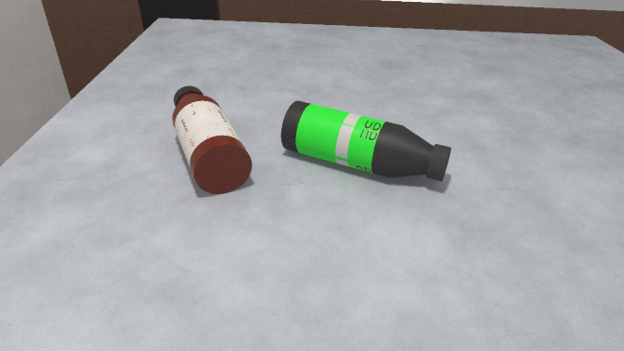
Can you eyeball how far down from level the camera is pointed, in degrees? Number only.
35
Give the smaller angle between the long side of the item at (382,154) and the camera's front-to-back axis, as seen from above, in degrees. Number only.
66
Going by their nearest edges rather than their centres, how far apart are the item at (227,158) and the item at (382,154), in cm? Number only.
3.7
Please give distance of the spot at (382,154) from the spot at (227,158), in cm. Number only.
12.5
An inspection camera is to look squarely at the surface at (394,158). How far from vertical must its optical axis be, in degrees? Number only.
74
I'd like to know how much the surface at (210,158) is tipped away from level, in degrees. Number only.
90
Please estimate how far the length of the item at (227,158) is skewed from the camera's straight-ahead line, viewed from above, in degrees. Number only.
25
